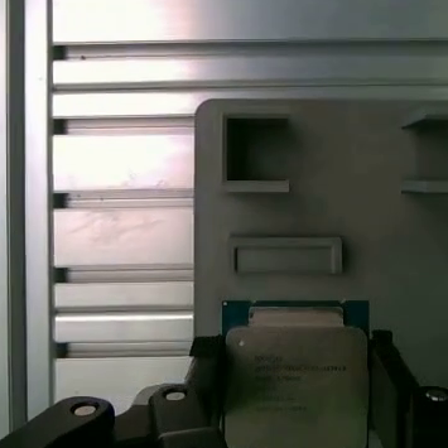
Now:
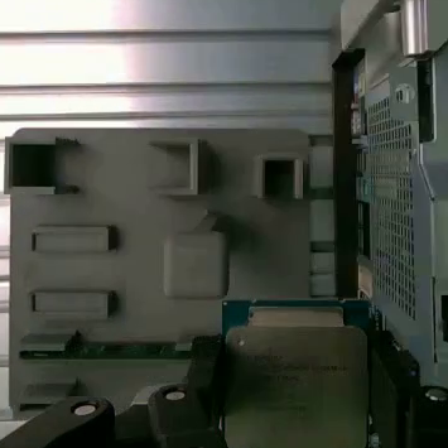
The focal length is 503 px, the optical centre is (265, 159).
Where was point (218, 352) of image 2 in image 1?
on the gripper
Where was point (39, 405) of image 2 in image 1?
out of view
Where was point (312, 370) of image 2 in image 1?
moved
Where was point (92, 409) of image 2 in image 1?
on the gripper
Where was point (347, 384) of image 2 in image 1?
moved
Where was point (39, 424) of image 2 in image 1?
on the gripper
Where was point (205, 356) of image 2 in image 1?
on the gripper
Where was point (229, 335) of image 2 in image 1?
on the gripper
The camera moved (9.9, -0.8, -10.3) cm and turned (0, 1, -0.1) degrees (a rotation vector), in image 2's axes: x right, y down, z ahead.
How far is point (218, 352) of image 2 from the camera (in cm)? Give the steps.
Match in image 1: it moves with the camera, so can't triangulate
Depth by eye ≈ 14.3 cm
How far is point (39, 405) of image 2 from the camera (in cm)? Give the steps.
Match in image 1: out of view, so can't triangulate
Depth by eye ≈ 33.5 cm
